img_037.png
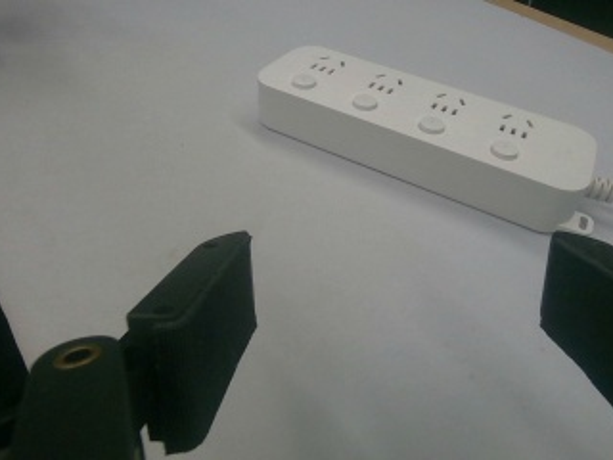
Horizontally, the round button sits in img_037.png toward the right.
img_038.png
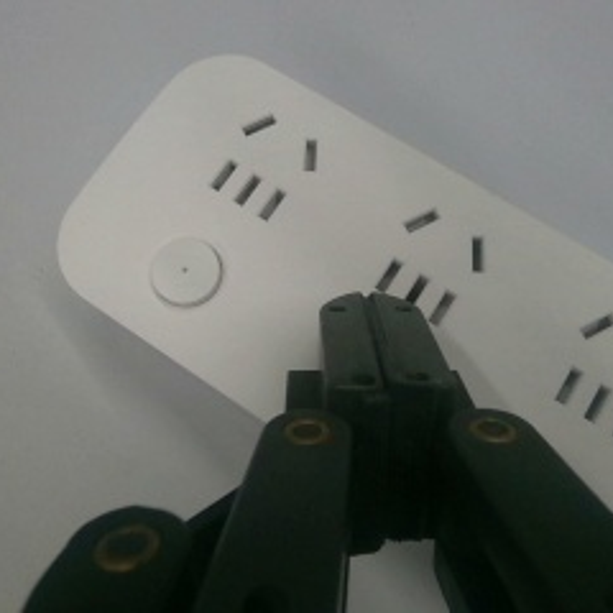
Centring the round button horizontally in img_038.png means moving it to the right.
